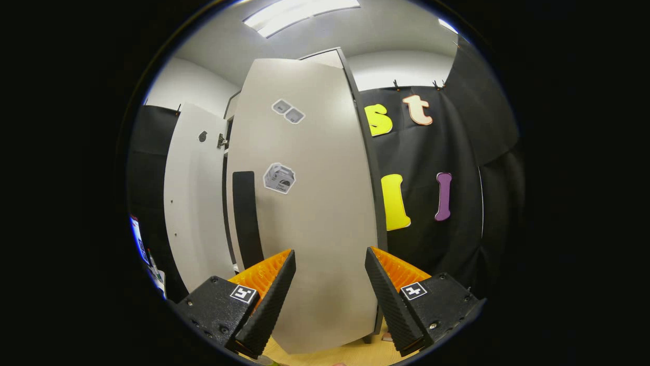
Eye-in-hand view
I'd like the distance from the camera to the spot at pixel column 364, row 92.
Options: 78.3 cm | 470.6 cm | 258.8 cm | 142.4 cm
78.3 cm
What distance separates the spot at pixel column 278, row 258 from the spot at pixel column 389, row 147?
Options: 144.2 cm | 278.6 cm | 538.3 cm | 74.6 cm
74.6 cm
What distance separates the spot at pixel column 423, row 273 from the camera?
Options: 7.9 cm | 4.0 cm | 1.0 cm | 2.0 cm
7.9 cm
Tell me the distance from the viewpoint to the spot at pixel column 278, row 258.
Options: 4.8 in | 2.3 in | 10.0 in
4.8 in
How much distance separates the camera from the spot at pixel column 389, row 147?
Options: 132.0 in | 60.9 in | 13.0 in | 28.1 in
28.1 in
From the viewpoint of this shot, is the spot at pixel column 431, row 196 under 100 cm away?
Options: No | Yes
Yes
